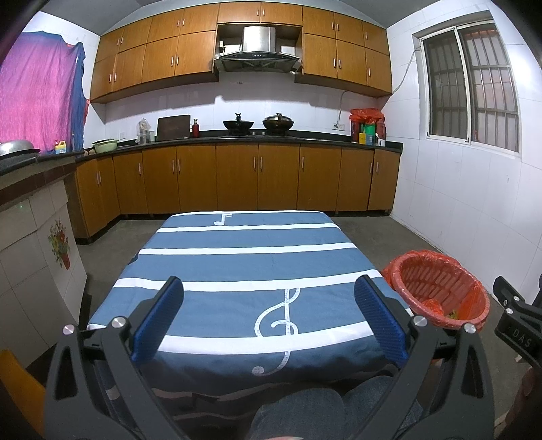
Query: So how far is the spot at pixel column 351, row 153 from the spot at pixel column 202, row 258 in feet? No need to be exact.
Result: 6 ft
Query: How far does the spot at pixel column 225, row 72 lie from the point of view of this shot in feet? No need to be exact.
Result: 6 ft
Query: Depth estimate for the spot at pixel column 336, row 237, please. Measure in feet. No need to be exact.
Result: 2 ft
